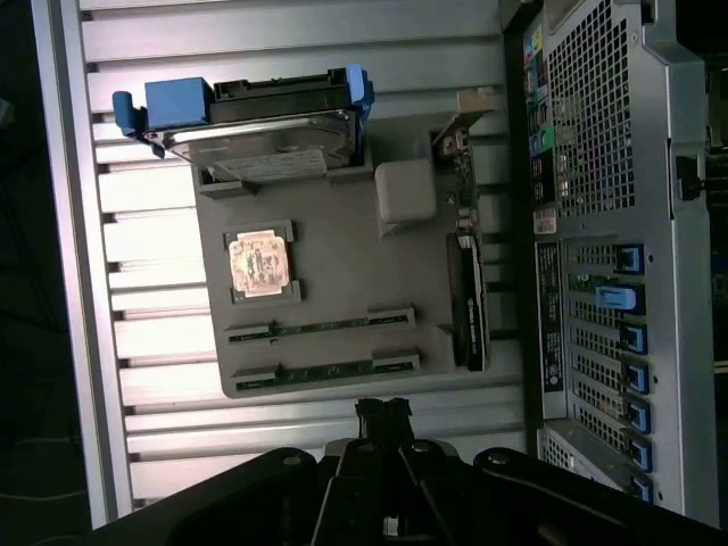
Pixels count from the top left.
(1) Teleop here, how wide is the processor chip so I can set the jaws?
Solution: 43mm
